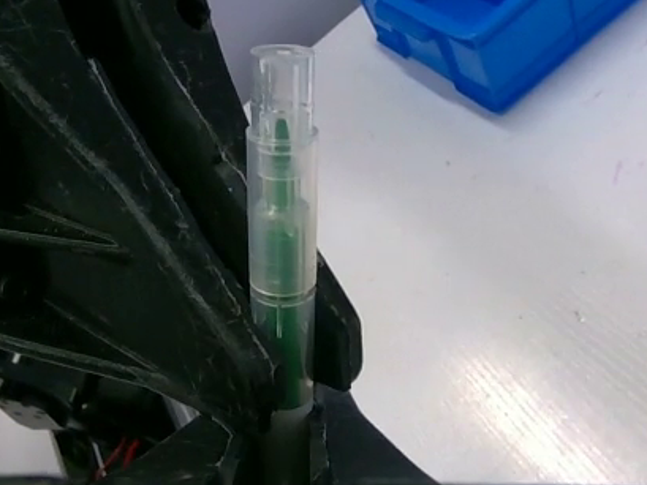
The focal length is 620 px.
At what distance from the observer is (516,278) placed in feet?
1.358

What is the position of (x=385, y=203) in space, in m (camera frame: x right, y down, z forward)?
(0.050, -0.031, 0.507)

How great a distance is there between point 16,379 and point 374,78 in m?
0.409

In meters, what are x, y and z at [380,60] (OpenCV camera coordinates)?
(0.055, -0.174, 0.614)

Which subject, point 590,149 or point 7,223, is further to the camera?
point 590,149

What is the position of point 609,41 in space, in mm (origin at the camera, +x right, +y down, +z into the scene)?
(221, -155, 494)

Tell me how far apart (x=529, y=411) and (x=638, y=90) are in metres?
0.252

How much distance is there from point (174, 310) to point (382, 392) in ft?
1.087

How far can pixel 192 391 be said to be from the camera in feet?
0.332

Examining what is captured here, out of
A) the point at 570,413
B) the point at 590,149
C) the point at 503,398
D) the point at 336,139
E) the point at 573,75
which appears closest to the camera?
the point at 570,413

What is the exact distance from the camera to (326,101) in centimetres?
61.8

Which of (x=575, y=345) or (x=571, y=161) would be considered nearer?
(x=575, y=345)

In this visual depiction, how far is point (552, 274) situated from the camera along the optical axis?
1.323 ft

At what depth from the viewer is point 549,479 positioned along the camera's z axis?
1.093 ft

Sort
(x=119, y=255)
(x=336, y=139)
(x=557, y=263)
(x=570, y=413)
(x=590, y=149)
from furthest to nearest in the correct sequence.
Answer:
(x=336, y=139), (x=590, y=149), (x=557, y=263), (x=570, y=413), (x=119, y=255)

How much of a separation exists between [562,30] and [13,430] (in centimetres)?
57.9

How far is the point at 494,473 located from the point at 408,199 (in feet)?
0.738

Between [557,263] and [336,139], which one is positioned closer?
[557,263]

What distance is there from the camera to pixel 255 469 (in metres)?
0.080

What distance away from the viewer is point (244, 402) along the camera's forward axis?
95mm

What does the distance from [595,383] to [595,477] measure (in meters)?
0.054

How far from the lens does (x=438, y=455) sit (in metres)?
0.368

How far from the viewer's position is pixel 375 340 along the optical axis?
0.437 metres
